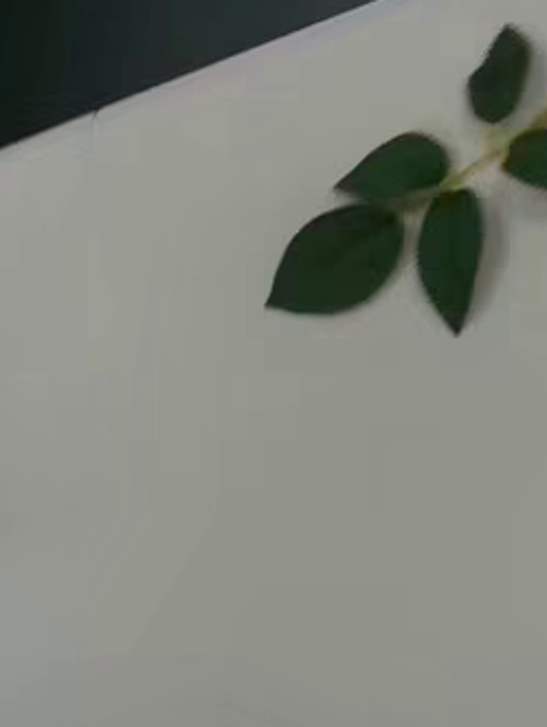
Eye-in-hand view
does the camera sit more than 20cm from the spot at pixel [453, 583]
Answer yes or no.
yes

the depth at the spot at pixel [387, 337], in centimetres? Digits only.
36.5

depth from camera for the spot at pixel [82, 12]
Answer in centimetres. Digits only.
182.7

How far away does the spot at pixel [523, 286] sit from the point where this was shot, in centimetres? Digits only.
33.4

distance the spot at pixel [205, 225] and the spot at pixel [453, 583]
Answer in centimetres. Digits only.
21.7

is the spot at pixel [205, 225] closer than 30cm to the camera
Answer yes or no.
no

